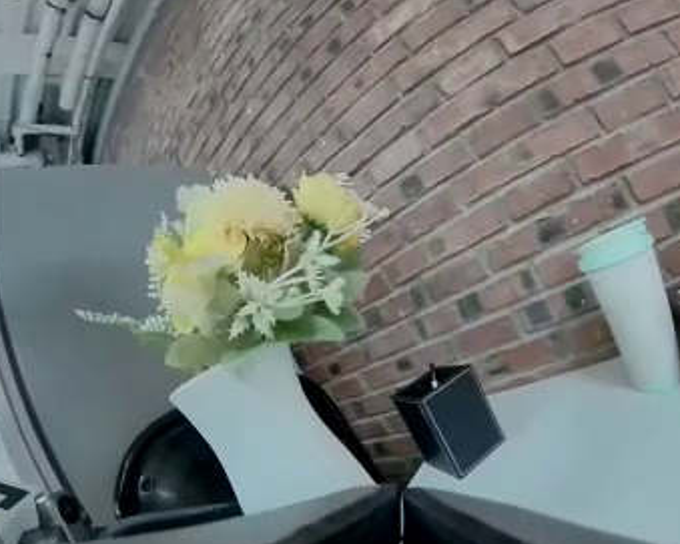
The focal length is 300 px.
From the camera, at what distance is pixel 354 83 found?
0.585 metres

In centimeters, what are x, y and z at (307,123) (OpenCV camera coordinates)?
(-7.4, -32.4, 66.3)

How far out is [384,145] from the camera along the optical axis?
564 millimetres

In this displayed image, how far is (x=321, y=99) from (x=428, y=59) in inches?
9.21

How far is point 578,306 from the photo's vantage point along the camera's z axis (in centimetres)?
38.7

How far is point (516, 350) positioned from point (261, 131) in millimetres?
748

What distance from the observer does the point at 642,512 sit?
0.110 meters

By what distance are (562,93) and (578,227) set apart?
211 millimetres

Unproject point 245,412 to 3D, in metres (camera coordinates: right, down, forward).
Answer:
(-0.055, 0.075, 0.156)

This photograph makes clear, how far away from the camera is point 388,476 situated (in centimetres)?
66.4

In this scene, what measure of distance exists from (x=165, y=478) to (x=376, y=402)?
0.454 meters

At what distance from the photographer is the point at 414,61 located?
50.7 centimetres

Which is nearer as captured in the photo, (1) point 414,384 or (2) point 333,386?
(1) point 414,384

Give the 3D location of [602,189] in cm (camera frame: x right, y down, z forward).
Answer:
(37.5, -14.3, 35.4)

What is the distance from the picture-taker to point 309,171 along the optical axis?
673mm

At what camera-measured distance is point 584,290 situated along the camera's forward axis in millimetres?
381

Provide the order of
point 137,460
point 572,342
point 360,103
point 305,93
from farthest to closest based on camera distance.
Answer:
point 305,93 > point 360,103 > point 572,342 > point 137,460

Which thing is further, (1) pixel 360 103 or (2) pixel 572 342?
(1) pixel 360 103

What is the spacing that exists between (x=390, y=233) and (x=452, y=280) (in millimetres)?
147

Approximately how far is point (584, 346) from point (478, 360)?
7.43 inches

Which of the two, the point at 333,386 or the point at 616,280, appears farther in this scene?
the point at 333,386

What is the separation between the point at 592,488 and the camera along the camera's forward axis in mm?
165

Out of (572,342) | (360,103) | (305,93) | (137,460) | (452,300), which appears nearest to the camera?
(137,460)
